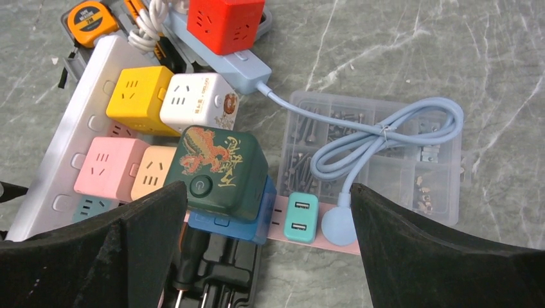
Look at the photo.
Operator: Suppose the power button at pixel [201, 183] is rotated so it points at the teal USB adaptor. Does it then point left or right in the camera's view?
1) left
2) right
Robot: 2) right
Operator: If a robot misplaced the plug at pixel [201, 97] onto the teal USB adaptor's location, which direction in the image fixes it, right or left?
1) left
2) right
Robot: 1) left
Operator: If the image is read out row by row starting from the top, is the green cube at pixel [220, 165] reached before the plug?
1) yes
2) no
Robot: 2) no
